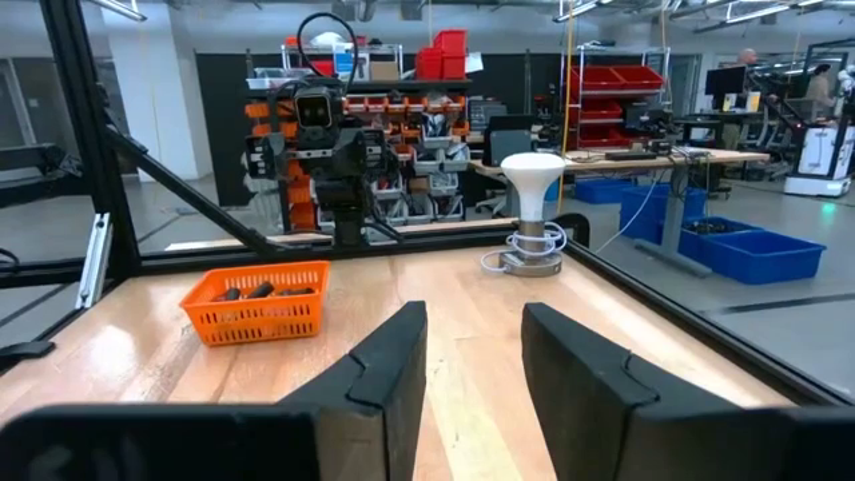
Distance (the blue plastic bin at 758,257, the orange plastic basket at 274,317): 290.3 centimeters
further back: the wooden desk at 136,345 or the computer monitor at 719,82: the computer monitor
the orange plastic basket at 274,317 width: 14.1 centimeters
